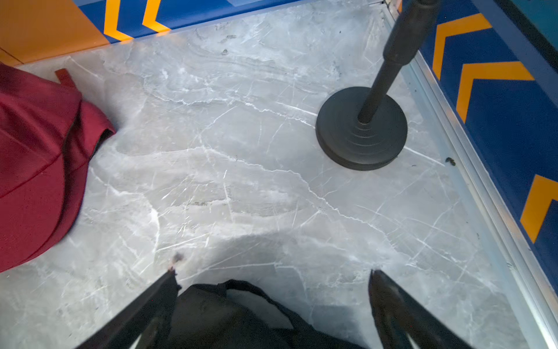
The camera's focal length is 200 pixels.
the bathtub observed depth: not visible
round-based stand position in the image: <361, 130>
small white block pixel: not in view
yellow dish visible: no
